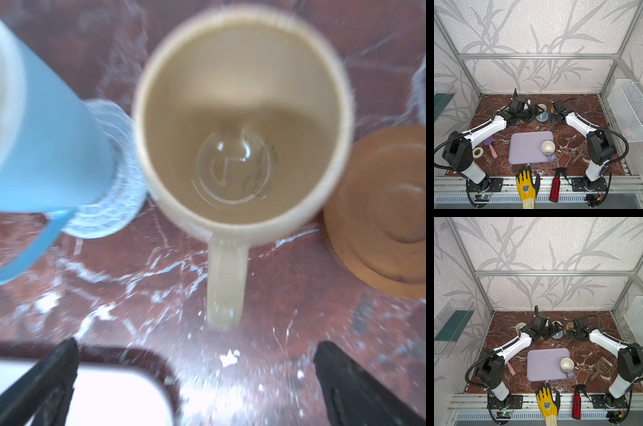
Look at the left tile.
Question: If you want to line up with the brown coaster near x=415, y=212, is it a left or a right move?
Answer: right

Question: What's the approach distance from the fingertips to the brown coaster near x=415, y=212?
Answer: approximately 85 mm

